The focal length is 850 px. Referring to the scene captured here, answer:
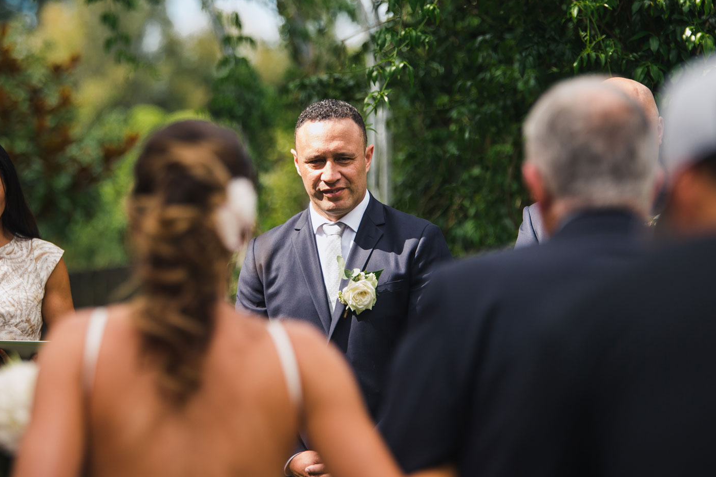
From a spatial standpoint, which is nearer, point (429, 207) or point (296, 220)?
point (296, 220)

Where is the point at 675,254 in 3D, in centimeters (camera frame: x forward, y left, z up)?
(149, -55, -3)

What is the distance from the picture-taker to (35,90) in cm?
1081

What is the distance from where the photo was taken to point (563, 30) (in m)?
5.12

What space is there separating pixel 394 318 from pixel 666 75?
2148 millimetres

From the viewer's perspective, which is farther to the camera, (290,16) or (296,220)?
(290,16)

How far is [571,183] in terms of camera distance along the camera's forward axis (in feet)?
6.03

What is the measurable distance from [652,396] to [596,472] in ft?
0.86

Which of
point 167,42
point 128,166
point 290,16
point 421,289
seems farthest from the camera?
point 167,42

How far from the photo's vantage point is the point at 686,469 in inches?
57.7

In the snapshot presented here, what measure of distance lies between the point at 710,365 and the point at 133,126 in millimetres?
27191

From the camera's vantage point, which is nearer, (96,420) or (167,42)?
(96,420)

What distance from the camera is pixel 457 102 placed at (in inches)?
237

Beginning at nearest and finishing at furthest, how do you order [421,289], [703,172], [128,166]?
[703,172], [421,289], [128,166]

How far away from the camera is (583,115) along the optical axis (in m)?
1.80

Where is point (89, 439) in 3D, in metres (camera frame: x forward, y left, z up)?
(1.77, 0.56, -0.42)

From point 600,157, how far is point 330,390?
0.76 metres

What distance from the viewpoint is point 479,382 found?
1826 millimetres

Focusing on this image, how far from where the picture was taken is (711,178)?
1.54 m

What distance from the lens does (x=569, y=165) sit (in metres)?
1.83

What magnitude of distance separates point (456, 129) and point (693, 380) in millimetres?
4462

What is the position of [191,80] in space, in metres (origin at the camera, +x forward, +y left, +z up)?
(43.70, 8.63, 8.23)

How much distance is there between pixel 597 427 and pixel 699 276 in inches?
13.8
